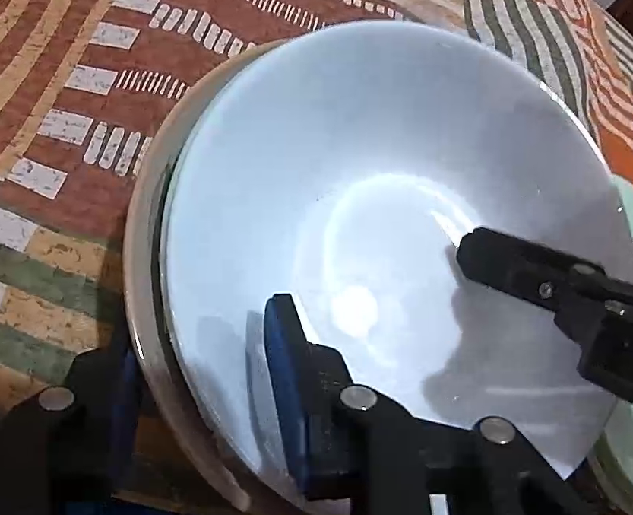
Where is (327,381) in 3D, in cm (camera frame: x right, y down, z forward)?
(0.3, 2.4, 9.0)

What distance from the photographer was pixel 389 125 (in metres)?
0.157

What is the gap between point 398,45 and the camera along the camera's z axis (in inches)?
5.48

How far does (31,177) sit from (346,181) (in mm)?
112

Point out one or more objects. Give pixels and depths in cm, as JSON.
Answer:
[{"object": "white bowl", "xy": [370, 186], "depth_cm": 16.4}]

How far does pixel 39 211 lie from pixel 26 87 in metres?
0.059

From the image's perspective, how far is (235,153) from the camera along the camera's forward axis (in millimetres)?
120

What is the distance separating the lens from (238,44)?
0.192 m

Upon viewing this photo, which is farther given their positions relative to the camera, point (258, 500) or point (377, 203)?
point (377, 203)

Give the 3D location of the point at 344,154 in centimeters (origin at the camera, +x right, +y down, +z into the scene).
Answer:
(1.0, -3.4, 15.5)

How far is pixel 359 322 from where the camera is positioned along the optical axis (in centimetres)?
15.5

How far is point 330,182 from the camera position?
156 mm

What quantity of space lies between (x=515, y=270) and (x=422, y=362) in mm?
45

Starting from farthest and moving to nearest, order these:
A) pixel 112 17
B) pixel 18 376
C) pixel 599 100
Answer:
pixel 599 100
pixel 112 17
pixel 18 376

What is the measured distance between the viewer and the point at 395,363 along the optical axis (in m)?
0.156

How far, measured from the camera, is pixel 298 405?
83 mm

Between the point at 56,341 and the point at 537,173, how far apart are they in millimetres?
171

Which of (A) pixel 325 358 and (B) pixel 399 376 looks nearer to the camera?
(A) pixel 325 358
